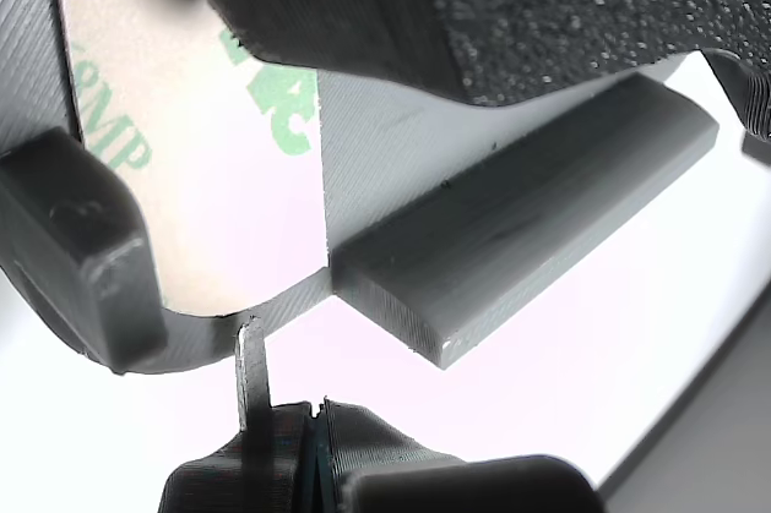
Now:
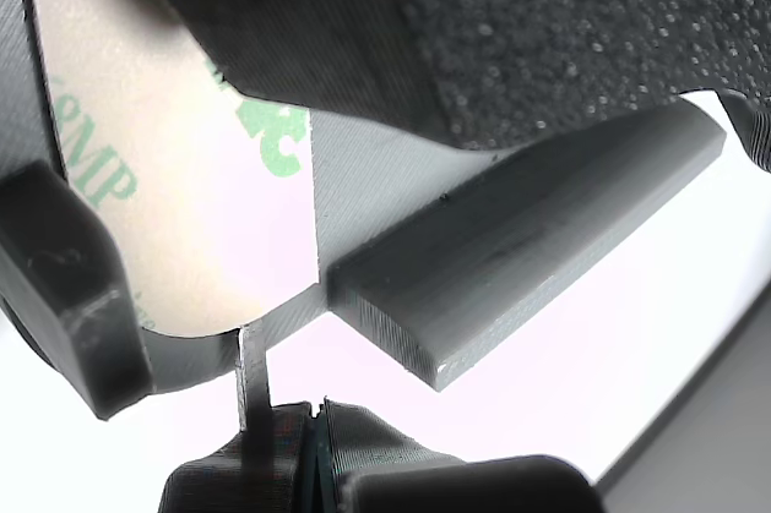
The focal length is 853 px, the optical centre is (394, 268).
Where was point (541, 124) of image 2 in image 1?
[547, 79]
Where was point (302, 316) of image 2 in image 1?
[306, 299]
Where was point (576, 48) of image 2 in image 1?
[579, 1]
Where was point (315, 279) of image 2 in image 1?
[324, 261]
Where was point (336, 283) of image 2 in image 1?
[341, 265]
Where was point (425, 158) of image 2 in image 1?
[427, 143]
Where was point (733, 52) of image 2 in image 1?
[726, 10]
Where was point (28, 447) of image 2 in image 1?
[35, 432]
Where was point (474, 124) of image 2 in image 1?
[484, 77]
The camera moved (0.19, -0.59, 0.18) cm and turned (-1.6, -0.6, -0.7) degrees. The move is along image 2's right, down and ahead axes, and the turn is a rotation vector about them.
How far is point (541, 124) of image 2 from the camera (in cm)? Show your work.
Match in image 1: (547, 79)
Lens distortion: small
With the camera's turn undone = (547, 79) rotated by (1.6, 0.6, 0.7) degrees = (560, 55)
Shift in y = 55 - 124 = -69 px
Pixels from centre = 55 - 268 = -213 px
Depth = (focal length · move down - pixels from centre · move ahead) / shift = (853 · (-0.59) - (-213) · 0.18) / (-69) = (-503.27 - (-38.34)) / (-69) = -464.93 / (-69) = 6.7 cm
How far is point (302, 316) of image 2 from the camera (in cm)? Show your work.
Match in image 1: (306, 299)
Lens distortion: small
With the camera's turn undone = (306, 299) rotated by (1.6, 0.6, 0.7) degrees = (315, 274)
Shift in y = 274 - 316 = -42 px
Pixels from centre = 274 - 268 = 6 px
Depth = (focal length · move down - pixels from centre · move ahead) / shift = (853 · (-0.59) - 6 · 0.18) / (-42) = (-503.27 - 1.08) / (-42) = -504.35 / (-42) = 12.0 cm
